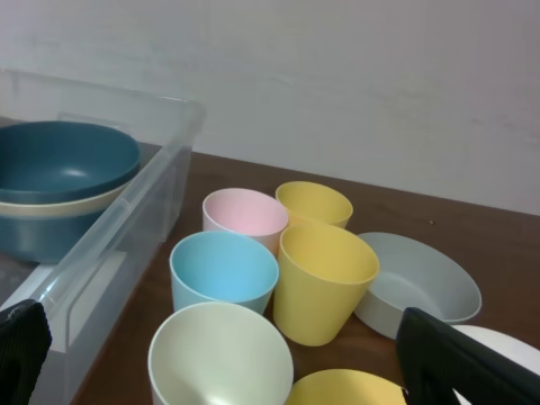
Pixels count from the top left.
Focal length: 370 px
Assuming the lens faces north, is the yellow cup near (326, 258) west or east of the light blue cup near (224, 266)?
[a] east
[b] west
a
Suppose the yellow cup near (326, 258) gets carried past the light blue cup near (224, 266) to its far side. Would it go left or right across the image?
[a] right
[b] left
b
